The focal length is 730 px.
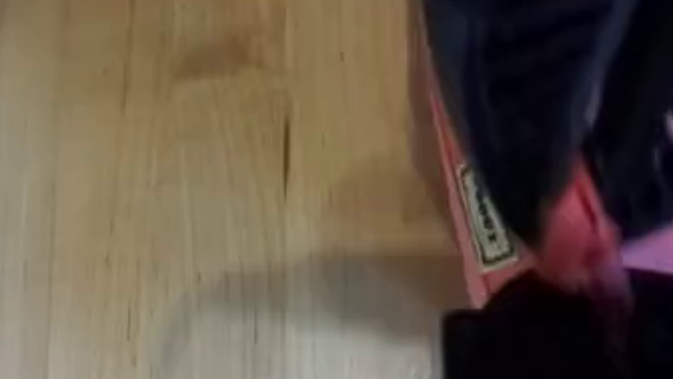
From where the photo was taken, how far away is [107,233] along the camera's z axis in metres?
0.297

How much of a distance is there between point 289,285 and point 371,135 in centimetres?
6.6

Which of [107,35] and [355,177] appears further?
[107,35]

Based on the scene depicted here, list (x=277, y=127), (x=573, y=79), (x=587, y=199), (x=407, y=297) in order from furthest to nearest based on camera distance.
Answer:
(x=277, y=127)
(x=407, y=297)
(x=587, y=199)
(x=573, y=79)

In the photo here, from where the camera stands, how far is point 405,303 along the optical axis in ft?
0.888

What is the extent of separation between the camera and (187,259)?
0.949 feet

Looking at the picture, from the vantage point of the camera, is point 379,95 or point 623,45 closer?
point 623,45

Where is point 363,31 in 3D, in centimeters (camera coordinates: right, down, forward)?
(1.2, -6.3, 29.8)

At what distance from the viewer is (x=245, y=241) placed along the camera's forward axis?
0.941 ft

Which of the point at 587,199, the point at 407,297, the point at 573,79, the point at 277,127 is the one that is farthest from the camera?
the point at 277,127

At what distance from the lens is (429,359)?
26.4cm

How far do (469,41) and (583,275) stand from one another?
0.069 metres

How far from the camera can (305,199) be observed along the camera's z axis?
28.6cm

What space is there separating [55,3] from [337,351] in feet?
0.611

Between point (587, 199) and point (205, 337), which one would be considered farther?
point (205, 337)

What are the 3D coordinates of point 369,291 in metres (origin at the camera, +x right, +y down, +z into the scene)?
(0.013, 0.039, 0.274)

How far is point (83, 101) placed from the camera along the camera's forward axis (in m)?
0.312

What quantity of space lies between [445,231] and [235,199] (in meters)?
0.083

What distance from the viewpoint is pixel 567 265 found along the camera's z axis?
0.539ft

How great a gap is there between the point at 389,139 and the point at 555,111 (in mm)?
152

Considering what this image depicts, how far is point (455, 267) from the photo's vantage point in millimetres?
270

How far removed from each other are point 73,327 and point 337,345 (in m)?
0.103

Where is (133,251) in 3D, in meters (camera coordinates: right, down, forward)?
(-0.078, 0.025, 0.294)
